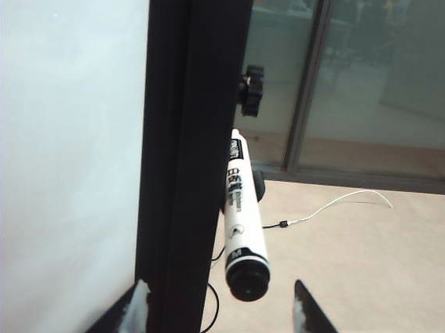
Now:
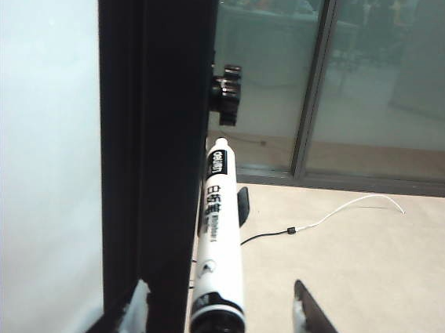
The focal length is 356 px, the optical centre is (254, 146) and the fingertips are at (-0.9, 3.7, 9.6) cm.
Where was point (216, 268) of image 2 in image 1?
[244, 231]
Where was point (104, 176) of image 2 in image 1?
[144, 161]
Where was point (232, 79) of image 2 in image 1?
[256, 77]
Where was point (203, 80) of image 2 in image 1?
[235, 78]
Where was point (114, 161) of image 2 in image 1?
[154, 146]
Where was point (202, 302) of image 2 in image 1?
[236, 255]
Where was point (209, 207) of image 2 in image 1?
[231, 185]
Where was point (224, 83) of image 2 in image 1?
[249, 80]
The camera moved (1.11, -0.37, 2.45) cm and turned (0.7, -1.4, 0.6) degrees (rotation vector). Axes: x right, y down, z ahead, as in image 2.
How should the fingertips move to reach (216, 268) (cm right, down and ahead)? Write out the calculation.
In image 1: (244, 231)
Lens distortion: small
With the camera's turn undone = (244, 231) rotated by (-0.7, 1.4, -0.6) degrees = (254, 236)
Shift in x = 254 − 216 = 38 px
Pixels from centre = 254 − 254 = 0 px
Depth = (focal length × move right − pixels from centre × move ahead) / shift = (356 × 1.11 − 0 × 2.45) / 38 = (395.16 − 0) / 38 = 395.16 / 38 = 10.4 cm
Right of the camera = (x − centre x) × depth / focal length = (216 − 254) × 10.4 / 356 = -1.1 cm
Down from the camera = (y − centre y) × depth / focal length = (268 − 146) × 10.4 / 356 = 3.6 cm
From the fingertips = (right, down, depth) − fingertips = (-1.1, 3.6, 10.4) − (-0.9, 3.7, 9.6) = (-0.2, -0.1, 0.8) cm
Would closing now pinch that exact spot? maybe
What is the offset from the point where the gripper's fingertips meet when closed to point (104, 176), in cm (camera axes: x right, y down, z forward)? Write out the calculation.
In image 1: (144, 161)
Lens distortion: small
With the camera's turn undone = (144, 161) rotated by (-0.7, 1.4, -0.6) degrees = (154, 166)
Shift in x = 154 − 104 = 50 px
Pixels from centre = 154 − 254 = -100 px
Depth = (focal length × move right − pixels from centre × move ahead) / shift = (356 × 1.11 − (-100) × 2.45) / 50 = (395.16 − (-245)) / 50 = 640.16 / 50 = 12.8 cm
Right of the camera = (x − centre x) × depth / focal length = (104 − 254) × 12.8 / 356 = -5.4 cm
Down from the camera = (y − centre y) × depth / focal length = (176 − 146) × 12.8 / 356 = 1.1 cm
From the fingertips = (right, down, depth) − fingertips = (-5.4, 1.1, 12.8) − (-0.9, 3.7, 9.6) = (-4.5, -2.6, 3.2) cm
Would closing now pinch that exact spot? no
